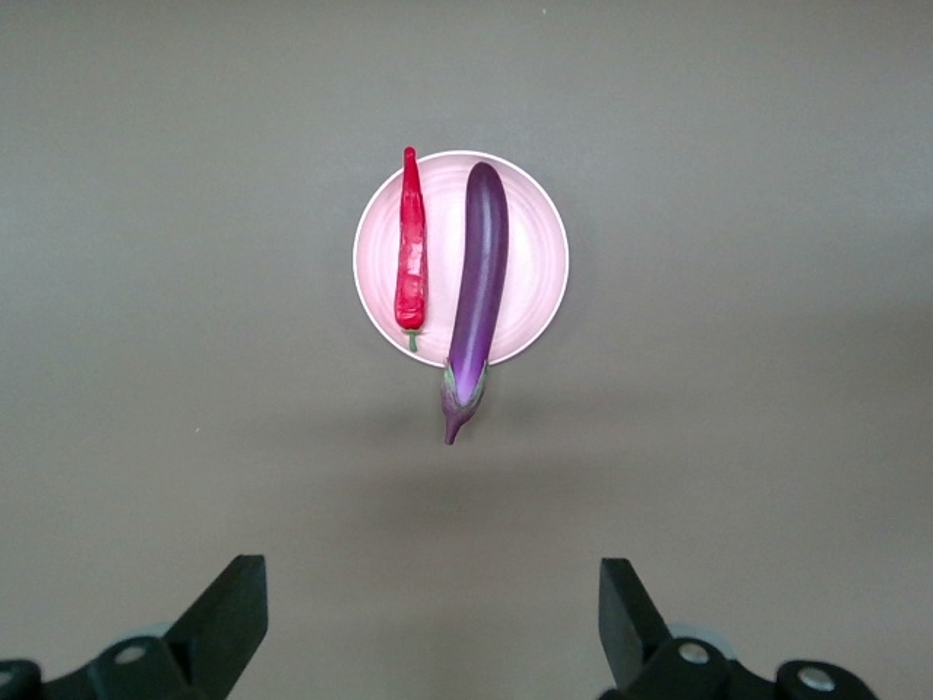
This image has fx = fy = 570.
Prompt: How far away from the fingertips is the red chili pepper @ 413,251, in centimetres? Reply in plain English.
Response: From the end effector fingertips to the red chili pepper @ 413,251 it is 38.4 cm.

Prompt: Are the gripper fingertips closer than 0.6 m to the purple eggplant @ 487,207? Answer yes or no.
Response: yes

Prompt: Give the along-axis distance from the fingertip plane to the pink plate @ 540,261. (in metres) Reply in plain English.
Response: The remaining forward travel before the fingers are even with the pink plate @ 540,261 is 0.379 m.

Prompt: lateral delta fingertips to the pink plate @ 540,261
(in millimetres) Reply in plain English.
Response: For the fingers to line up with the pink plate @ 540,261, the hand should shift 74 mm to the right.

